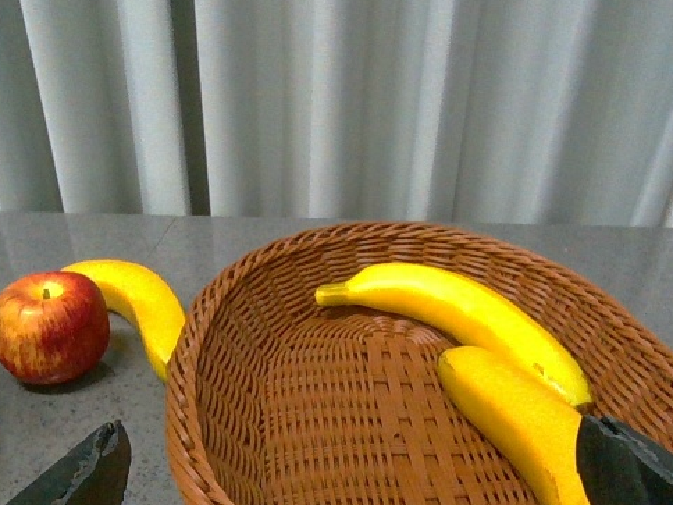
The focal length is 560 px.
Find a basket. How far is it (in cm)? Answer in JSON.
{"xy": [328, 469], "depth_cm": 28.8}
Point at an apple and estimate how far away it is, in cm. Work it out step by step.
Pixel: (50, 315)
Opposite edges: (45, 273), (57, 382)
Apparent span = √((57 - 45)² + (382 - 273)²) = 110 px
True span ≈ 7.2 cm
Depth = focal length · true span / apparent span = 560 · 7.2 / 110 = 36.7 cm
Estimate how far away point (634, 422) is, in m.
0.28
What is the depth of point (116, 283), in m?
0.42
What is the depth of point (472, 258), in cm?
40.9
